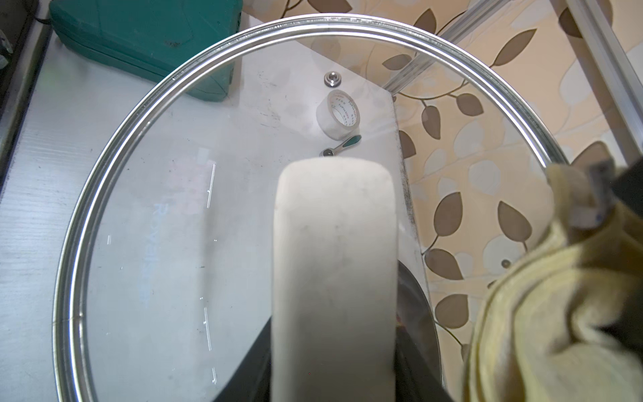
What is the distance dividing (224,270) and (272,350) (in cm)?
29.7

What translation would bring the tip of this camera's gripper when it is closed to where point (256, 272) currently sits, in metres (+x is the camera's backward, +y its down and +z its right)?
(-0.257, 0.058, -0.113)

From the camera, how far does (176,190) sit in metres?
0.32

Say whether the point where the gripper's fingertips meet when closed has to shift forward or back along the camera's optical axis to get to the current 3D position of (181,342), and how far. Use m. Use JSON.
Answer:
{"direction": "forward", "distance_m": 0.183}

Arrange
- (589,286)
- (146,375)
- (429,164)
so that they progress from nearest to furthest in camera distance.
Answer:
(589,286), (146,375), (429,164)

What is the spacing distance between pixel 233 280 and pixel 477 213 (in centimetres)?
52.8

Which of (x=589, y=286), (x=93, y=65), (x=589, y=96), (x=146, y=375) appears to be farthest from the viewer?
(x=589, y=96)

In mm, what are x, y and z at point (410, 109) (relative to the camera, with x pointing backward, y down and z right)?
(-692, -252, 261)

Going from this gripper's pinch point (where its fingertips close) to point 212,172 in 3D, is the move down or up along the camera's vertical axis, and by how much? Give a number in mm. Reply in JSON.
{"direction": "up", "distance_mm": 87}

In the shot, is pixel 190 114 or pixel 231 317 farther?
pixel 190 114

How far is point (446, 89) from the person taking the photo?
0.61m

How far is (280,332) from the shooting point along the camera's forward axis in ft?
0.21

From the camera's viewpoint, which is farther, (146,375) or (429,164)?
(429,164)

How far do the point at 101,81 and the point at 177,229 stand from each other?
0.21 meters

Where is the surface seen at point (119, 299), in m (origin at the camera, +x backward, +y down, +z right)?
(-0.257, 0.109, -0.236)

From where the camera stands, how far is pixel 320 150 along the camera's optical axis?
1.641 feet

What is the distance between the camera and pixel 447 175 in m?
0.58

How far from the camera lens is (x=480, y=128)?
535 mm

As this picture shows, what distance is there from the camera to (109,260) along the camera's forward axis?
0.26 m

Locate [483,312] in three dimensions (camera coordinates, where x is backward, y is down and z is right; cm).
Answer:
(-10.6, 5.1, 7.5)

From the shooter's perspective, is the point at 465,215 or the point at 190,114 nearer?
the point at 190,114

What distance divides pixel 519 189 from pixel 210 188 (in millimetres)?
594

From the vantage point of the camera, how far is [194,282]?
0.991 ft

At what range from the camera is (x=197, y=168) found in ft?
1.12

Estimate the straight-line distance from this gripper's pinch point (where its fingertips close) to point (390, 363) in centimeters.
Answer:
3.2

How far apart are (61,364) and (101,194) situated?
0.09 m

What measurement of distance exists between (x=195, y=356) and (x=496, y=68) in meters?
0.78
